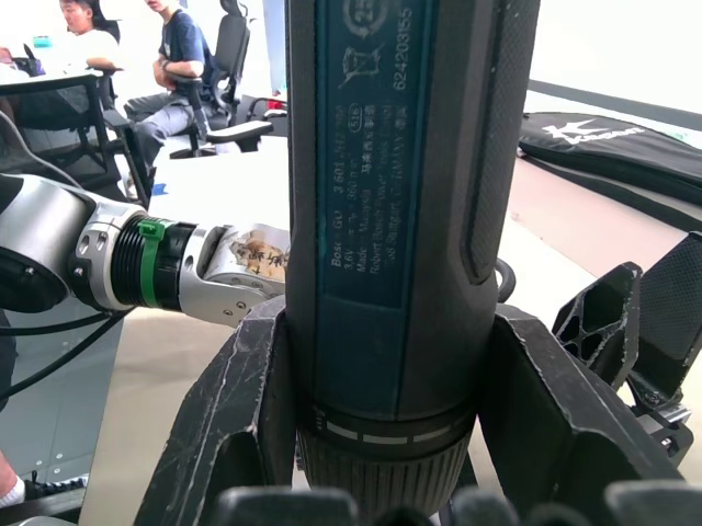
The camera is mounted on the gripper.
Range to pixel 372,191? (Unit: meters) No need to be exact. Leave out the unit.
0.06
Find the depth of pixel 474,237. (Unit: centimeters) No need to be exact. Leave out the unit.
6
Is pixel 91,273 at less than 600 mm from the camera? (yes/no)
Yes.
